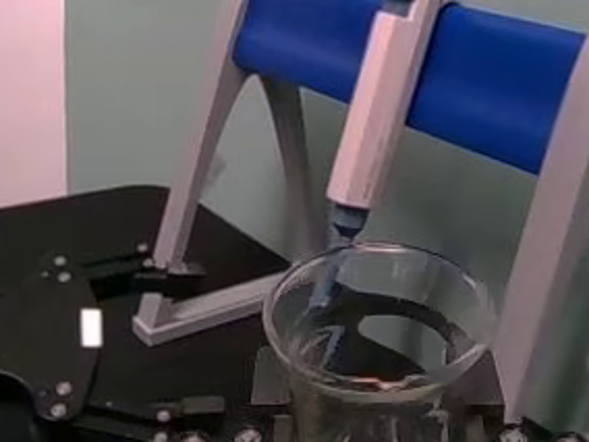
Camera distance of pixel column 113, row 312? In centimetres, please.

64.1 centimeters

From the camera, how far is the flask seen at column 376, row 436? In centimetres, please.

14.6 centimeters

is pixel column 293, row 229 further away than 50 centimeters from cam
(yes/no)

yes

